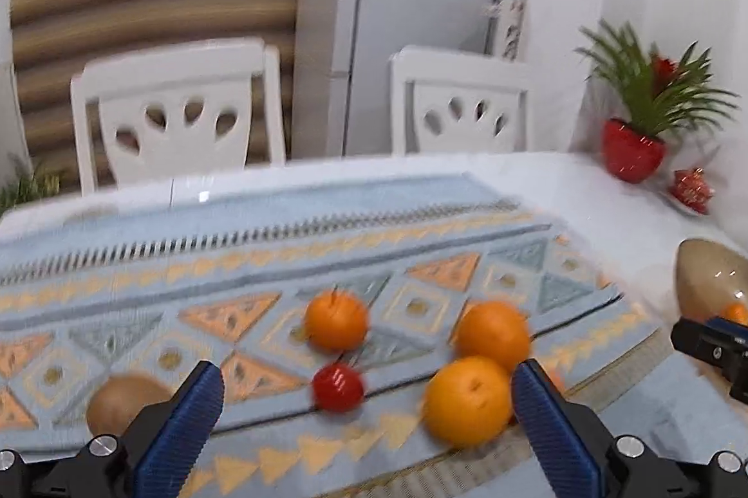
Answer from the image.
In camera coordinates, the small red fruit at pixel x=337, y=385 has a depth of 23.3 cm.
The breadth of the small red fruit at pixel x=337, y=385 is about 3.1 cm.
